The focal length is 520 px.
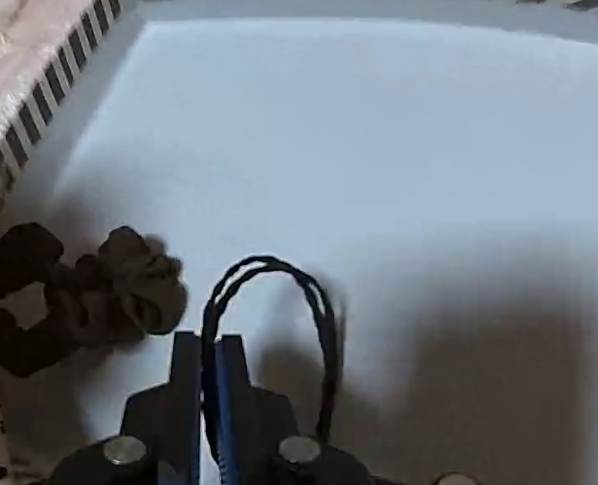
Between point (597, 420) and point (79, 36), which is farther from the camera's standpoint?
point (79, 36)

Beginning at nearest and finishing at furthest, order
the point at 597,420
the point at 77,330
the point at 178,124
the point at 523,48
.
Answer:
the point at 597,420, the point at 77,330, the point at 523,48, the point at 178,124

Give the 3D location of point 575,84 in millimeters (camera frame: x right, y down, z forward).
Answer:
(111, -58, 173)

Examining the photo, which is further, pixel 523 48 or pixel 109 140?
pixel 109 140

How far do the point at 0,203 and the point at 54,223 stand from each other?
2.7 centimetres

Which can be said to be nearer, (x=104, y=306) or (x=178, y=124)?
(x=104, y=306)

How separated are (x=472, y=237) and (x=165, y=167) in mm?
127

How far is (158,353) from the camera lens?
0.174 m

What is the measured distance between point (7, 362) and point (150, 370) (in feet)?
0.171

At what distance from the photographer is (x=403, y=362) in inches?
5.99

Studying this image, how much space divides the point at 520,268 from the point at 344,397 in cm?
6.8

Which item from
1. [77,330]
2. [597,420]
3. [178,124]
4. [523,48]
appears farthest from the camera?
[178,124]

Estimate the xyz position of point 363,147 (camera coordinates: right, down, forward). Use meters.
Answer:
(0.025, -0.035, 0.187)

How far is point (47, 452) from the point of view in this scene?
16.3 centimetres

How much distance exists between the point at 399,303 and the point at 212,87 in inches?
5.13

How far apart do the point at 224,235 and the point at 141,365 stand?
0.056 metres

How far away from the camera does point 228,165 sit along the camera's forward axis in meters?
0.201

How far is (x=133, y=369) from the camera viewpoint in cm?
17.3

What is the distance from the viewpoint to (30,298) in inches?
7.48

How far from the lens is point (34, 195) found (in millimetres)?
216

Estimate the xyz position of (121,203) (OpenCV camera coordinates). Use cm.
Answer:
(-7.5, -1.6, 20.8)

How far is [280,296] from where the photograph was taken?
0.172 meters

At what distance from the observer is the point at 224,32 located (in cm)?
23.7
